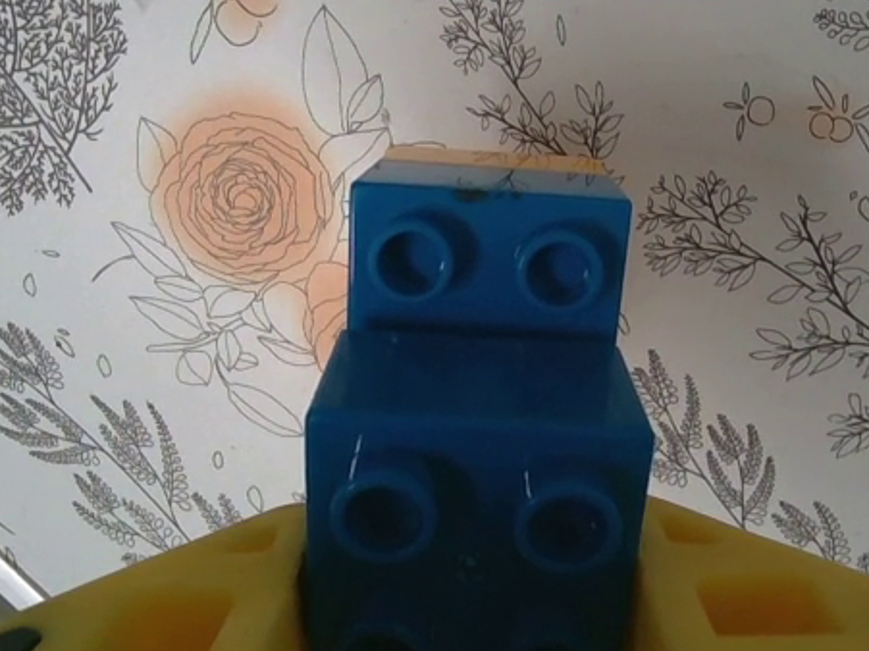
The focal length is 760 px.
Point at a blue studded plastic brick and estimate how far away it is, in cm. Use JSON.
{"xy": [480, 465], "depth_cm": 7.2}
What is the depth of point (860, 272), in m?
0.16
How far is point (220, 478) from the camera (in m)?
0.18
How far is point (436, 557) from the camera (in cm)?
7.4
